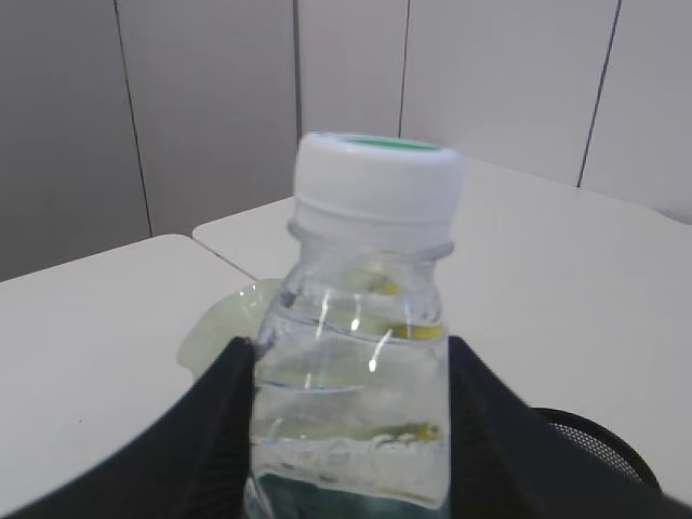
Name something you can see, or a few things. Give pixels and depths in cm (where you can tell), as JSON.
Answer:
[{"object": "water bottle", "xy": [374, 184]}, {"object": "plate", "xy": [222, 318], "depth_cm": 46.2}]

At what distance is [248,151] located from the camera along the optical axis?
136.5 cm

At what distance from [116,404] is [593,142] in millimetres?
796

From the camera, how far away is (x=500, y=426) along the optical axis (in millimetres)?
80

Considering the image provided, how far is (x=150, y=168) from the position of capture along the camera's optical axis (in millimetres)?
1235

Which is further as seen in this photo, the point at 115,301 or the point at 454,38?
the point at 454,38

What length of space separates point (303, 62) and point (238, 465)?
133.2 cm

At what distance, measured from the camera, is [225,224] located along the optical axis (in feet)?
2.54

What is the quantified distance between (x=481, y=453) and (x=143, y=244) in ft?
2.25

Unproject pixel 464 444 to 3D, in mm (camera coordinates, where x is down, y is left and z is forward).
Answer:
(35, -20, 89)

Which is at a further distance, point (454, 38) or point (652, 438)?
point (454, 38)

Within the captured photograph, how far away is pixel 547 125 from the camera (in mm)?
927

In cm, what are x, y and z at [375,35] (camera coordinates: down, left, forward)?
(-43.3, -6.0, 113.7)

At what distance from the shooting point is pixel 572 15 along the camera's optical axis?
846mm

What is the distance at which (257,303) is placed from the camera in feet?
1.61

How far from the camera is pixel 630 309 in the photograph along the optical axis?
1.925ft

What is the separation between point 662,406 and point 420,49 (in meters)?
0.82

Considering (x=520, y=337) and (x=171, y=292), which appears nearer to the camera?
(x=520, y=337)
